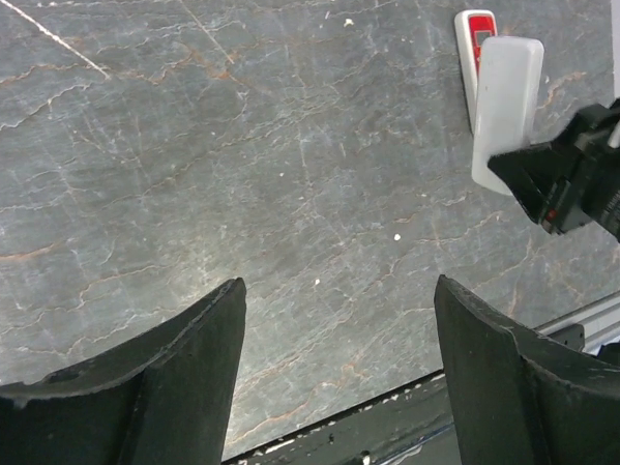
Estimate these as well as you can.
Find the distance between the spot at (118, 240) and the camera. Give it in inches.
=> Somewhere near 12.2 in.
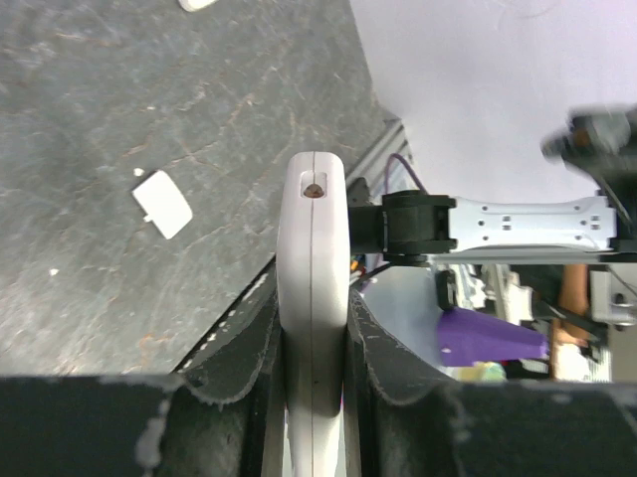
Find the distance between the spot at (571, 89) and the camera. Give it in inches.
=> Somewhere near 24.8 in.
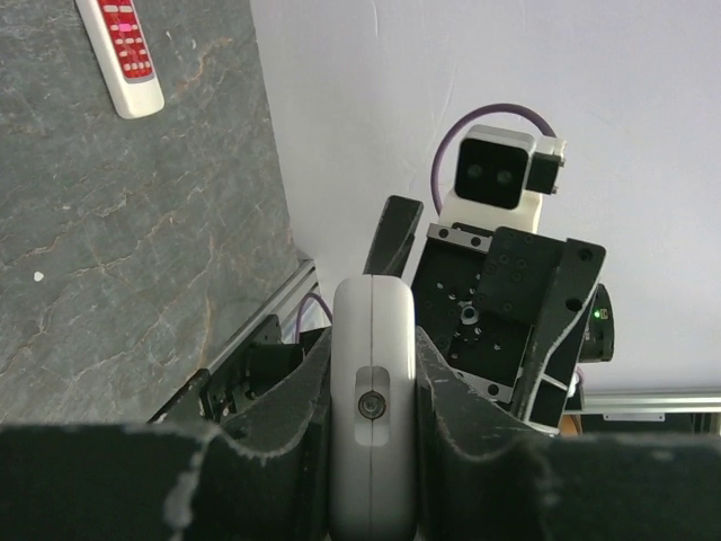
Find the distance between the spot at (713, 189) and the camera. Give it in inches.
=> Somewhere near 27.3 in.
